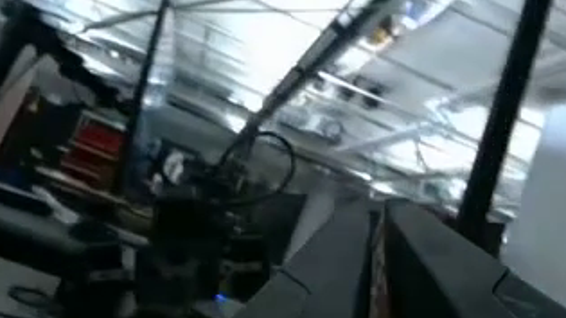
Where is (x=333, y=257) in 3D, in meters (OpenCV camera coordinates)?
(0.007, 0.013, 0.080)

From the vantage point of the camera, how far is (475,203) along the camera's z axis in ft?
2.686

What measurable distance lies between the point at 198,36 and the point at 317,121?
139.6cm

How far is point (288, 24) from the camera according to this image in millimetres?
3395

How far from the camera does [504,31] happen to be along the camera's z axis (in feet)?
10.085

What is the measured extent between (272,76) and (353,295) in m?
4.231

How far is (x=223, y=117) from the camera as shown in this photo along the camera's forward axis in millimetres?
5085

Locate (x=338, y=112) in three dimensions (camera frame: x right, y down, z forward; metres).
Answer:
(0.474, -0.394, 4.869)

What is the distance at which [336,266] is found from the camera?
0.077 m

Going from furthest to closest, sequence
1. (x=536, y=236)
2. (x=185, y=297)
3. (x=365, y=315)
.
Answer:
(x=536, y=236) → (x=185, y=297) → (x=365, y=315)

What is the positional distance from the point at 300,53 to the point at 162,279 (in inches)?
128.22

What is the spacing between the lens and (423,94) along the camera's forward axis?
4.276m

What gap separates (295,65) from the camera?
3.935m

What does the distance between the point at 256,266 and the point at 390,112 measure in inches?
163.60

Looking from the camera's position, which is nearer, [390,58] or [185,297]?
[185,297]

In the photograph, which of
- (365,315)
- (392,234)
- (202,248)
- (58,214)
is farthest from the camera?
(58,214)

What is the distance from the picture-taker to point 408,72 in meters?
4.073

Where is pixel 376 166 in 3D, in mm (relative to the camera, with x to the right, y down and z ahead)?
(831, 61, 5118)

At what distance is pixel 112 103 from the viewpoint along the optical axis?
4.801 feet

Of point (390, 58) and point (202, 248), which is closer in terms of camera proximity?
point (202, 248)

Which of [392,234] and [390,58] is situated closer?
[392,234]

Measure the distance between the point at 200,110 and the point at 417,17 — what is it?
2.382 m
